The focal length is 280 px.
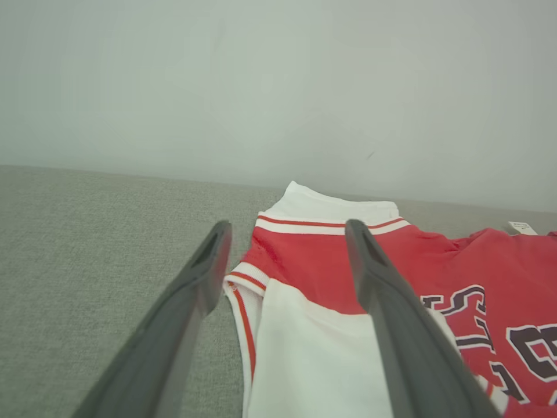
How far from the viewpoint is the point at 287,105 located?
439mm

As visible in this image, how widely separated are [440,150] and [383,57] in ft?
0.68

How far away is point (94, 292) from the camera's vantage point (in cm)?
18.0

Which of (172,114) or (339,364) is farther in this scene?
(172,114)

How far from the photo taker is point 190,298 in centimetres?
7.5

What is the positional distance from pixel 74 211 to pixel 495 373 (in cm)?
35.2

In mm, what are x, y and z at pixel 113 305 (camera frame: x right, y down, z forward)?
(-103, 61, 174)

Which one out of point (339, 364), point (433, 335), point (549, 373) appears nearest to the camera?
point (433, 335)

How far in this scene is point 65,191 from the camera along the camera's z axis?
0.27m

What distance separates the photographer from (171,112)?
42.4 centimetres

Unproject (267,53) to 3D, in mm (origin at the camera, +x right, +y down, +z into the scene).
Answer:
(-15, -216, 397)

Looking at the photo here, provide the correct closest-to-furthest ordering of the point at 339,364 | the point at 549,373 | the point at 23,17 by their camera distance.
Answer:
the point at 339,364, the point at 549,373, the point at 23,17

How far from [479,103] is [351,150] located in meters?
0.23

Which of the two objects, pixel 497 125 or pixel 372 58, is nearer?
pixel 372 58

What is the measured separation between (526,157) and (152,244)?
695 millimetres

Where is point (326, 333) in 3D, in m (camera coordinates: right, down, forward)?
(0.031, 0.081, 0.178)

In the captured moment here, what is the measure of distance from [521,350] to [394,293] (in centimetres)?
21.8

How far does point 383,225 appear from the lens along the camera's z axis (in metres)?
0.31

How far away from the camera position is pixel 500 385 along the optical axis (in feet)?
0.57

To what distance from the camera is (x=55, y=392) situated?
0.13 m

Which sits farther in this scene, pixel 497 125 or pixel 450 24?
pixel 497 125

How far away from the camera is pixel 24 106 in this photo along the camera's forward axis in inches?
15.45

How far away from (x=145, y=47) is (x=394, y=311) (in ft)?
1.43
